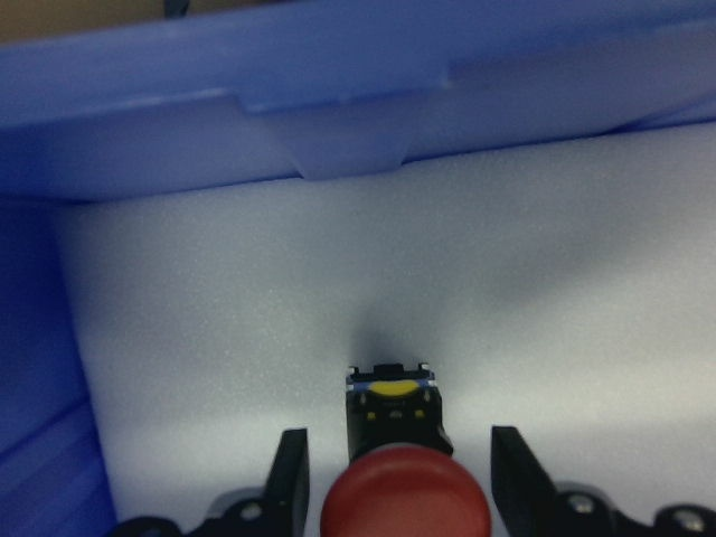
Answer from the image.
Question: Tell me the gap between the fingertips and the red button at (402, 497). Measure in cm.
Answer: 4.7 cm.

